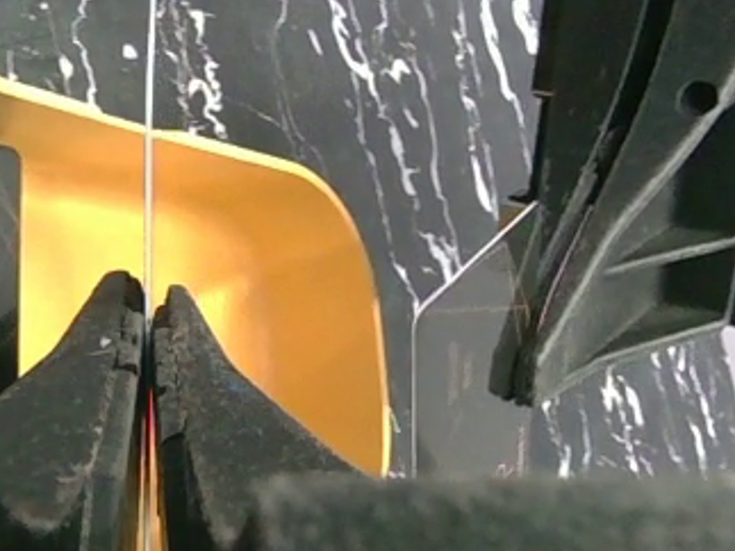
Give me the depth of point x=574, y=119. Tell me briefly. From the lens, point x=574, y=119 is about 25.4 cm away.
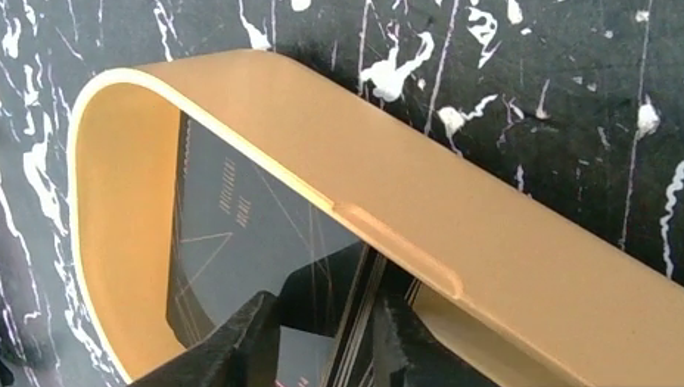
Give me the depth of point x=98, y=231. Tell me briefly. From the lens, point x=98, y=231 is about 17.1 cm away.
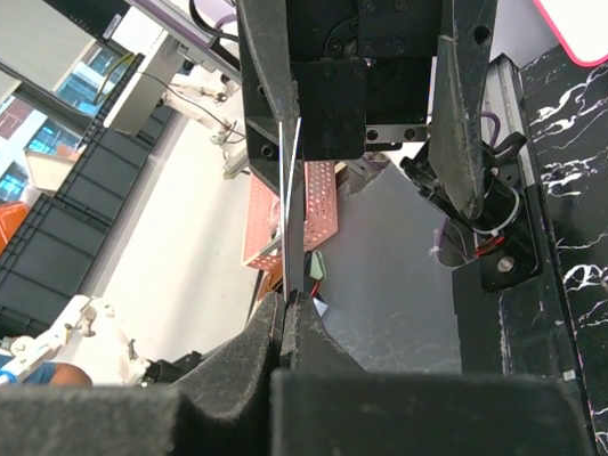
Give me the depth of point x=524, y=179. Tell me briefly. From the lens, point x=524, y=179 is about 59.0 cm away.
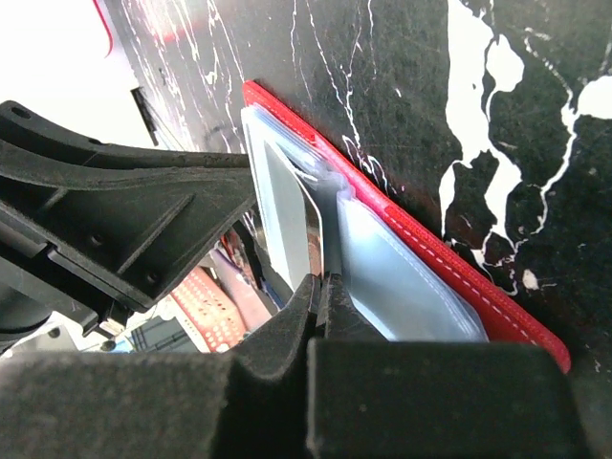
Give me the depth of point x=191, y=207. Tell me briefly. From the lens, point x=191, y=207 is about 20.2 cm away.
